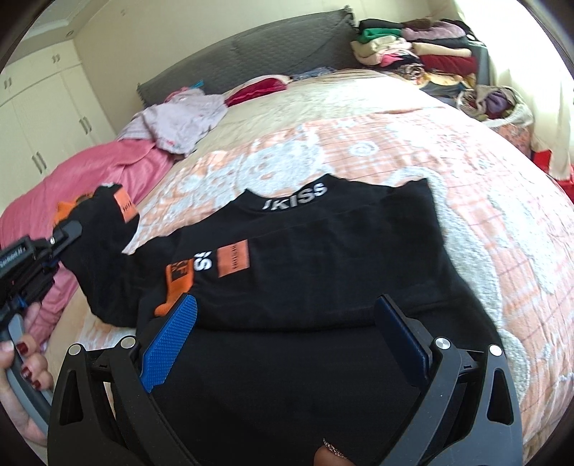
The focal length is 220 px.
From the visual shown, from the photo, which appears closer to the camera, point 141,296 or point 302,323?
point 302,323

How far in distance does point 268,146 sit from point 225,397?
0.518 metres

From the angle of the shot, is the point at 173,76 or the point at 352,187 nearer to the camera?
the point at 352,187

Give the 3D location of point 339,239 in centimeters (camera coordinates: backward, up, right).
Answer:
(-24.4, -0.5, 6.1)

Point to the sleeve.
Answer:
(104, 222)

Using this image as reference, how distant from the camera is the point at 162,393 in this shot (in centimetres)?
15.7

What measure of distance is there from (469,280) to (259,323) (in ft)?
0.700

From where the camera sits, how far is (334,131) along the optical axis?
1.602ft

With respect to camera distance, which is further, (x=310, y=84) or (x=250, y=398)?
(x=310, y=84)

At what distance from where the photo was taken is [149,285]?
27.5cm

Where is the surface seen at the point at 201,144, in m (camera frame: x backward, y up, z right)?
(-0.797, 0.367, -0.340)

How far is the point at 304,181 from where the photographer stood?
1.189 feet

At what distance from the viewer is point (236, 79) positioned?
60.56 inches

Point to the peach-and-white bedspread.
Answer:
[484, 222]

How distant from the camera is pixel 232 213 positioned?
326 mm

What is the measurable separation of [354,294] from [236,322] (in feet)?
0.378

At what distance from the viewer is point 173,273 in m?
0.270

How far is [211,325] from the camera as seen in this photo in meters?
0.205

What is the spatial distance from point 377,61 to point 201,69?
4.840ft
